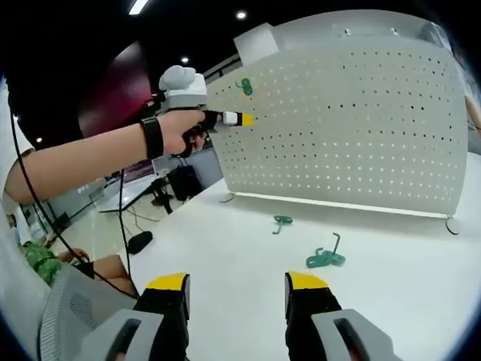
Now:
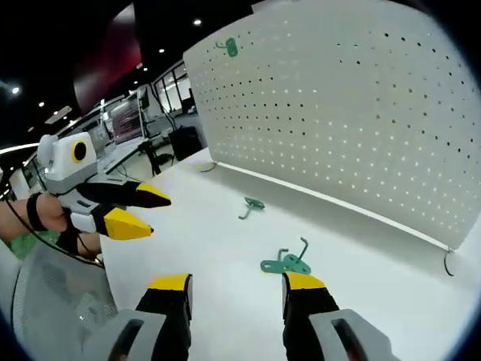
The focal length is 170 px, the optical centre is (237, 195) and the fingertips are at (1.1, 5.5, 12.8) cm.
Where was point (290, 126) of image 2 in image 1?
[303, 151]
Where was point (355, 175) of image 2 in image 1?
[360, 180]
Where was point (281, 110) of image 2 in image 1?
[294, 138]
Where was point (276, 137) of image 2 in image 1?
[291, 162]
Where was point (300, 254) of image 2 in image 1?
[334, 248]
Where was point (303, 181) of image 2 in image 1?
[319, 195]
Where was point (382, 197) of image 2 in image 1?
[383, 192]
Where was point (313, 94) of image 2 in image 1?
[322, 122]
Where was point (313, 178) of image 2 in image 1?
[326, 190]
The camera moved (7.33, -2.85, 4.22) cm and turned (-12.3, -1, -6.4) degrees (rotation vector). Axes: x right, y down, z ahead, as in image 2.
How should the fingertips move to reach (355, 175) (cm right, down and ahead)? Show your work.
Same point in image 1: (360, 180)
Lens distortion: too large to triangulate
Depth ~ 23.5 cm
Right of the camera ~ 20.1 cm
Down from the camera ~ -3.4 cm
Offset = (right, down, depth) - fingertips = (20.1, -3.4, 23.5) - (1.1, 5.5, 12.8) = (19.0, -8.9, 10.7) cm
If I closed now, would that point be between the fingertips? no
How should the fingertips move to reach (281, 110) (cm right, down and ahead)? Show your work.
Same point in image 1: (294, 138)
Lens distortion: too large to triangulate
Depth ~ 27.2 cm
Right of the camera ~ 8.0 cm
Down from the camera ~ -15.6 cm
Offset = (right, down, depth) - fingertips = (8.0, -15.6, 27.2) - (1.1, 5.5, 12.8) = (6.9, -21.1, 14.4) cm
If I closed now, would that point be between the fingertips? no
